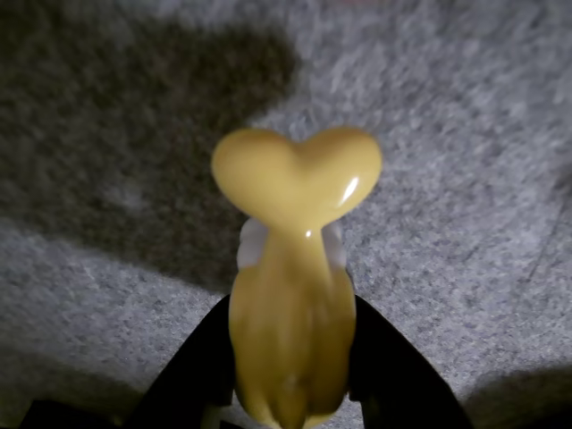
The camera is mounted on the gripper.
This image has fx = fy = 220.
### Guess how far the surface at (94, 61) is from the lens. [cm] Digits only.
8.6

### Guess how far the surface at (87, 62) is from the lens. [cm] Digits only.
8.6

